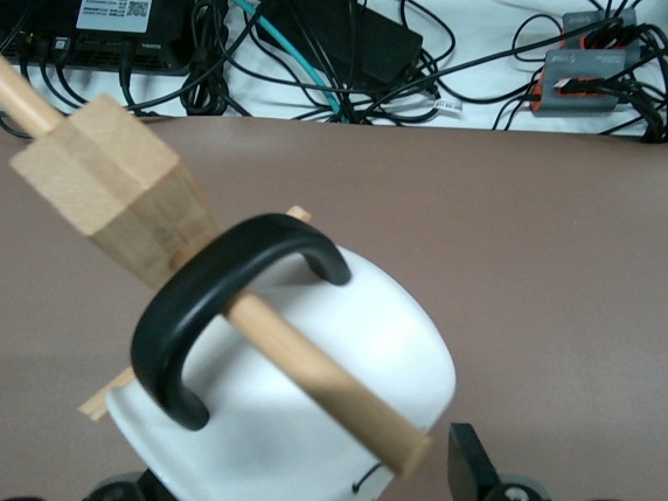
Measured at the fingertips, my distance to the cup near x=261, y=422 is 5.1 cm.
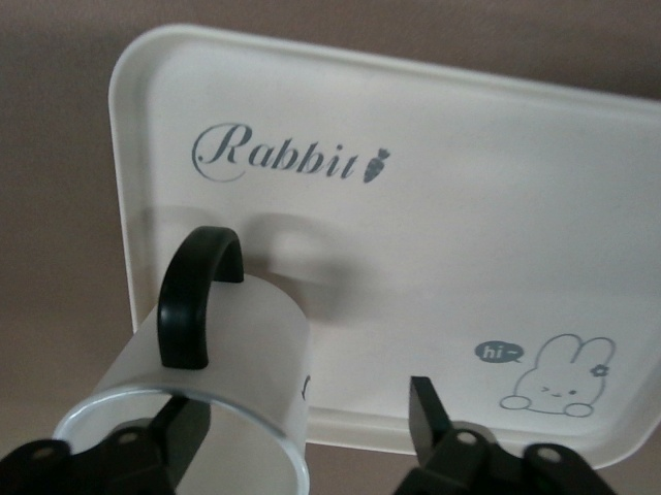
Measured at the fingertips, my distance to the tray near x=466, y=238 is 10.6 cm.
